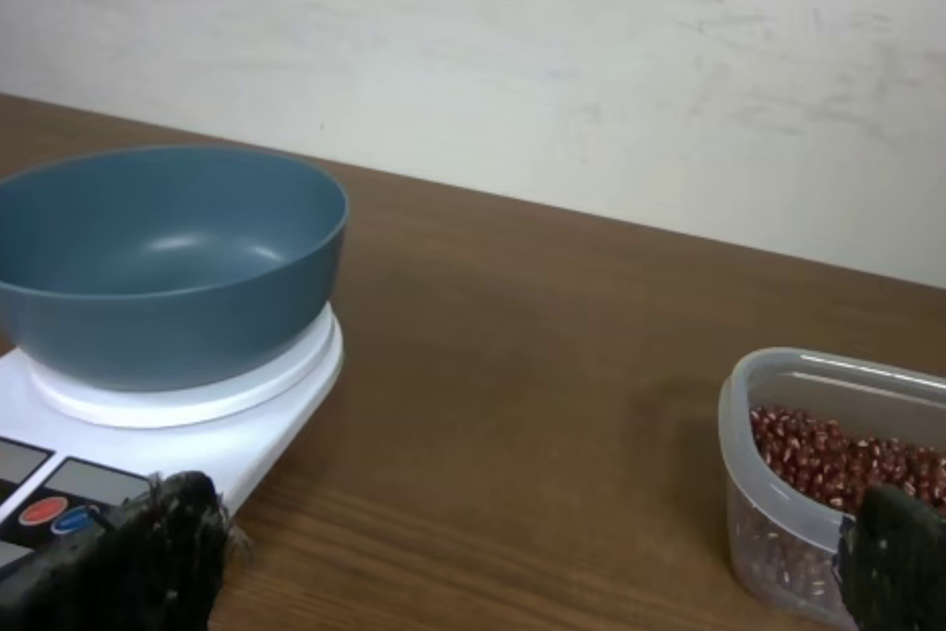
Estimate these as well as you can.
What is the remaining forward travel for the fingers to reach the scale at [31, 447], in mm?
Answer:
151
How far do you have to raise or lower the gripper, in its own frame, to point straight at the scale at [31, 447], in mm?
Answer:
down: 115
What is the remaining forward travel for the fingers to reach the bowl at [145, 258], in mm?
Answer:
271
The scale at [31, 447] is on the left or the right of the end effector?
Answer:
left
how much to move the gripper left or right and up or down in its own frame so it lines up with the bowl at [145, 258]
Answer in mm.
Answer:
left: 230, down: 79
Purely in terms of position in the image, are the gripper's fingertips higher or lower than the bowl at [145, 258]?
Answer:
lower
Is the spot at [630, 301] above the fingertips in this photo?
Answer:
yes
